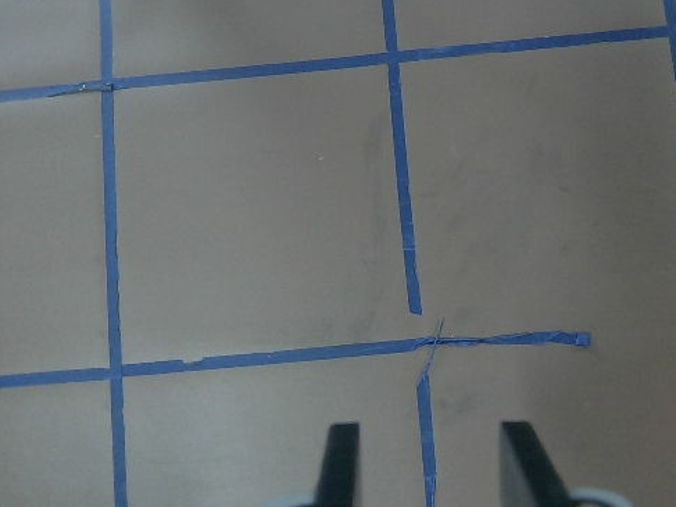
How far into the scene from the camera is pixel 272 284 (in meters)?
0.527

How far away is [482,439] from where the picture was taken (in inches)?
19.70

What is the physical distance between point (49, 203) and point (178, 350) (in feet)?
0.541

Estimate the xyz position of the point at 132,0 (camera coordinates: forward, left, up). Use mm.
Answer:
(559, 176, 218)

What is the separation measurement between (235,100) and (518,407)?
0.339m

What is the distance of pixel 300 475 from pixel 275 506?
0.030 m

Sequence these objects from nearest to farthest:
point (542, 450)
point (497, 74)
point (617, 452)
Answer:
point (542, 450)
point (617, 452)
point (497, 74)

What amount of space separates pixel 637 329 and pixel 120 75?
0.474 m

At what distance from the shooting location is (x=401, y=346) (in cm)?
51.3

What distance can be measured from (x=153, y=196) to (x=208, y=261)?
7.2 cm

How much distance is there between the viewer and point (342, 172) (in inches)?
20.84

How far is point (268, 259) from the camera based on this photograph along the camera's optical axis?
0.529 meters

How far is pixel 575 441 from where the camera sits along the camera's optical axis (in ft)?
1.619

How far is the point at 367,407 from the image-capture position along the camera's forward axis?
20.12 inches

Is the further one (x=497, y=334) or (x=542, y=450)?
(x=497, y=334)

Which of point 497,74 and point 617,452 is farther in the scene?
point 497,74

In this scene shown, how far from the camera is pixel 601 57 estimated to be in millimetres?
517

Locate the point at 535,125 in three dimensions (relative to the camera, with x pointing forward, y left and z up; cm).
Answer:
(51.7, -16.2, 10.5)

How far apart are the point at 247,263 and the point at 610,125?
1.039 ft

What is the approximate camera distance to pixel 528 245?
1.672ft

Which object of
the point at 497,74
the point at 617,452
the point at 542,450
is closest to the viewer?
the point at 542,450

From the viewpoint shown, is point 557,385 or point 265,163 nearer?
point 557,385

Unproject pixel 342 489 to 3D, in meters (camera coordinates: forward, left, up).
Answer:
(0.128, -0.001, -0.046)
